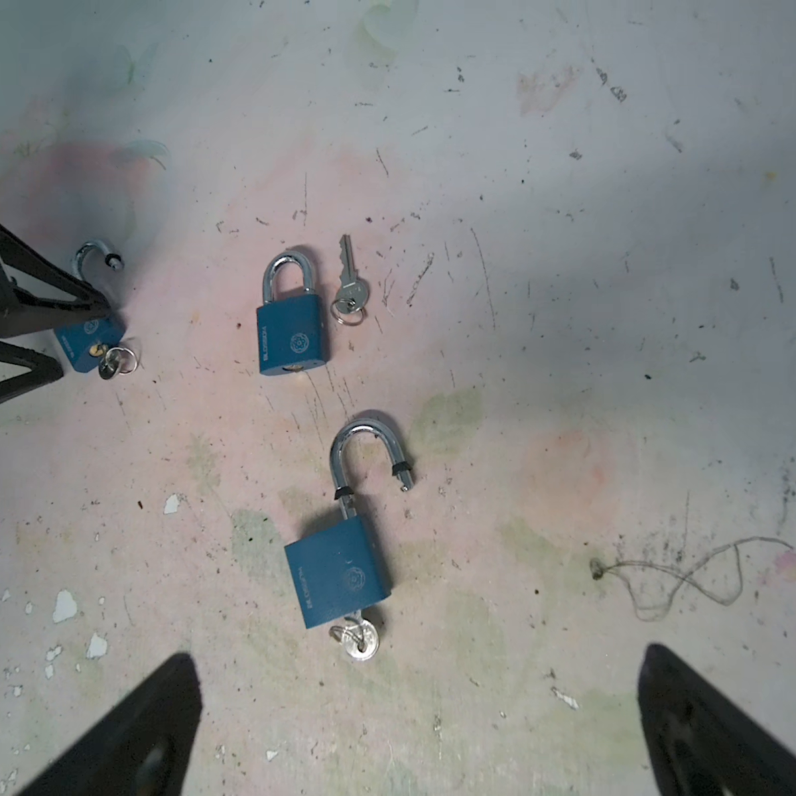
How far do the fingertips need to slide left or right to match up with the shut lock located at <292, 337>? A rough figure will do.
6 cm to the left
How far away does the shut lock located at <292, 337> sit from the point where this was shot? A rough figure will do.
around 24 cm
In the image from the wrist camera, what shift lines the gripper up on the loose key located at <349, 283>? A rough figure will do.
3 cm to the left, then 4 cm up
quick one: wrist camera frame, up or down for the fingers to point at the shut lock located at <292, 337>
up
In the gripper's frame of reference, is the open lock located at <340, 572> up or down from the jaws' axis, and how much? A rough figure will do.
7 cm down
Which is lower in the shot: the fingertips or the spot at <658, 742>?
the spot at <658, 742>
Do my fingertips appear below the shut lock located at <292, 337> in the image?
yes
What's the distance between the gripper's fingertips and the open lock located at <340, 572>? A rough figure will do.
around 12 cm
